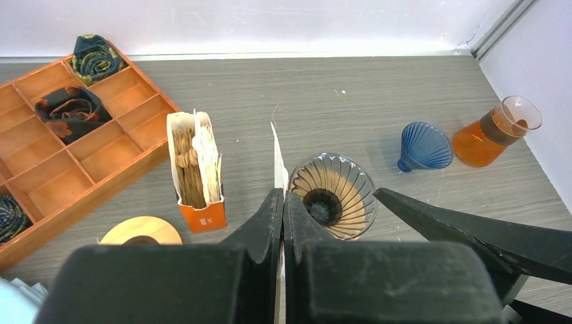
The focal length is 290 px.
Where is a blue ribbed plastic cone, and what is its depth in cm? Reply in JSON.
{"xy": [425, 144], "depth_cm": 52.9}
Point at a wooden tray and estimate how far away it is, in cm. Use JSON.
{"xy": [60, 178], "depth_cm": 46.2}
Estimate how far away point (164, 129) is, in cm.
52.9
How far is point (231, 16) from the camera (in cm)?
58.5
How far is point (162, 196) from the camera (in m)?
0.48
